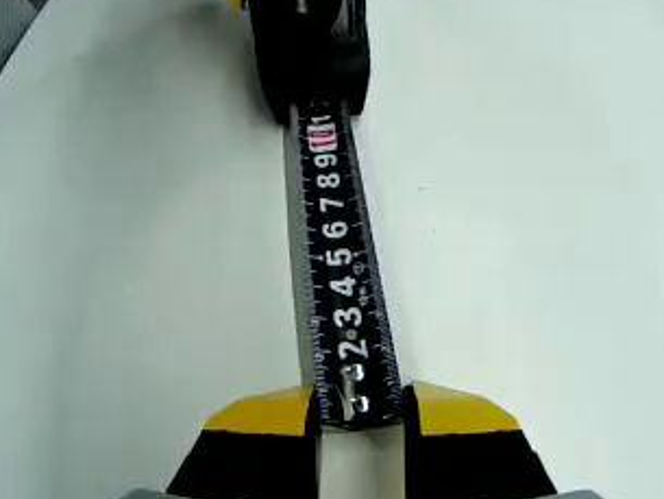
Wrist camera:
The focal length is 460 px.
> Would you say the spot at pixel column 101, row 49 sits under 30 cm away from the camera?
yes
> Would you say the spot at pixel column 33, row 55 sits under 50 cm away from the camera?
yes
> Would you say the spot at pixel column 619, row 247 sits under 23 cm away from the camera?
yes
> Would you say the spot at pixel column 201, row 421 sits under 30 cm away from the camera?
yes
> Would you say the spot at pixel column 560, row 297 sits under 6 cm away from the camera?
no
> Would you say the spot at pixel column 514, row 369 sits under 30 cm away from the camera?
yes
